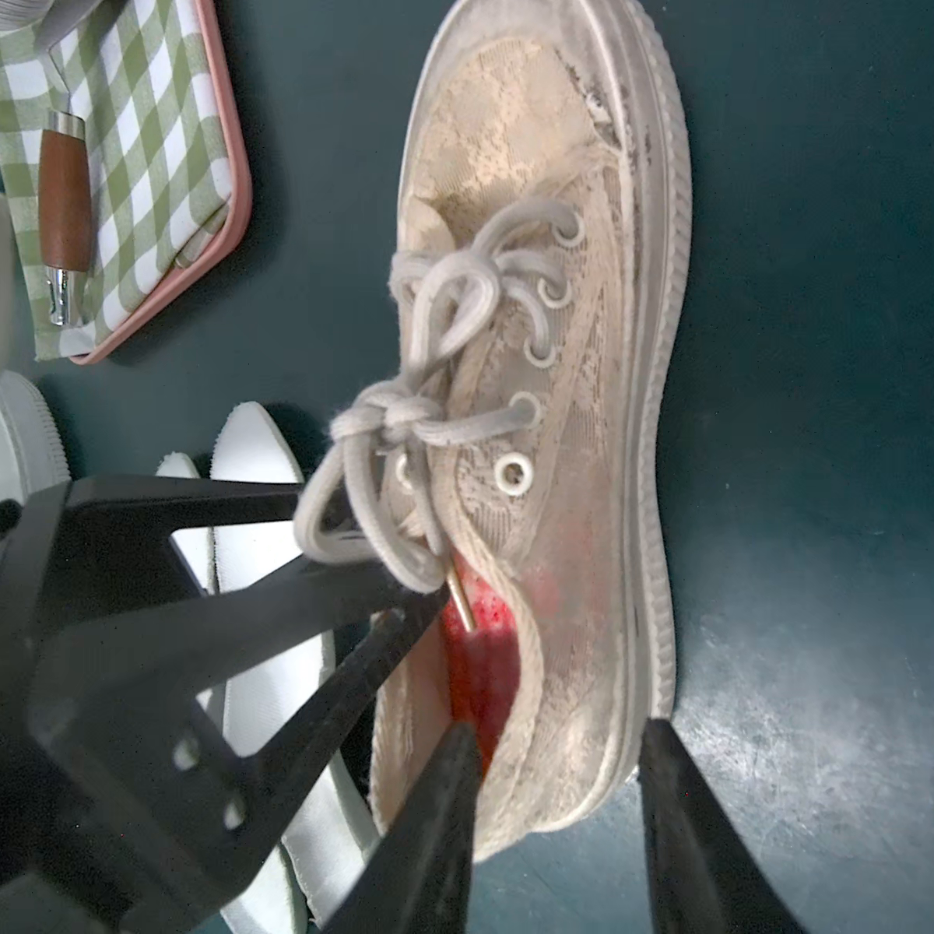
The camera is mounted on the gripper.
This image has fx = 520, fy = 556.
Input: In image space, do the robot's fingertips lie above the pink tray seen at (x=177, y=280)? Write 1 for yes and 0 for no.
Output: 0
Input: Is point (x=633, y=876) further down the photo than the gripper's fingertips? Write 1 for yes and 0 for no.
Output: 1
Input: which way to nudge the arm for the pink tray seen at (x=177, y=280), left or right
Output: left
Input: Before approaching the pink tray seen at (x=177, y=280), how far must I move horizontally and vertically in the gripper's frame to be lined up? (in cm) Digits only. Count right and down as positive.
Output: [-21.5, -3.9]
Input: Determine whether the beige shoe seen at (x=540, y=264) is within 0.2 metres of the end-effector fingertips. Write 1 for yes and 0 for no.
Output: 1
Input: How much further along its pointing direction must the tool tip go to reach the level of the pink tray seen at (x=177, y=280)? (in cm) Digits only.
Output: 25.2
